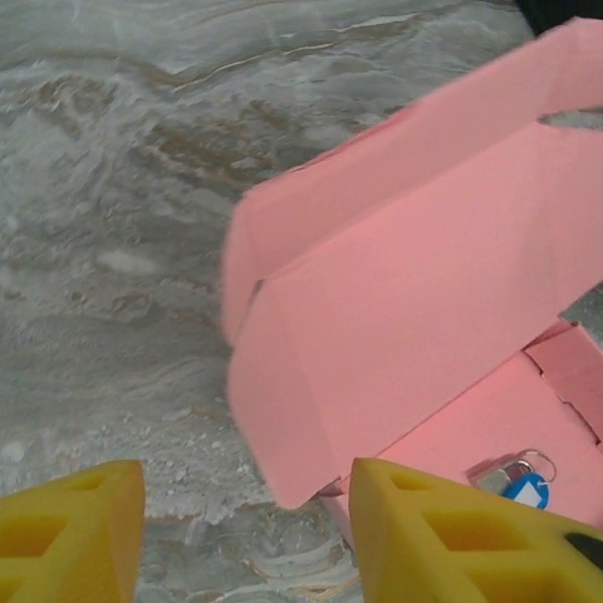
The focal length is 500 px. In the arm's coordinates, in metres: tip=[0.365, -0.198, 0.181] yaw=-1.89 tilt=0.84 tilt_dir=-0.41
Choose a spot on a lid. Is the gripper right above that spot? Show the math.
Lid: pixel (421, 303)
Going straight down, the gripper lands at: (212, 498)
Offset right in the picture ~ 0.081 m
Offset up in the picture ~ 0.074 m
Picture right, in the arm's axes = (cos(yaw), sin(yaw)) = (cos(-1.89), sin(-1.89)) = (-0.314, -0.949)
Picture up, in the arm's axes = (-sin(yaw), cos(yaw)) = (0.949, -0.314)
Move = offset right * picture right + offset up * picture up = 0.081 * (-0.314, -0.949) + 0.074 * (0.949, -0.314) = (0.045, -0.100) m
Goal = tip + move = (0.365, -0.198) + (0.045, -0.100) = (0.410, -0.298) m
Length of the move = sqrt(0.045**2 + (-0.100)**2) = 0.110 m
Lined up (within 0.02 m)? 0.110 >= 0.02, so no
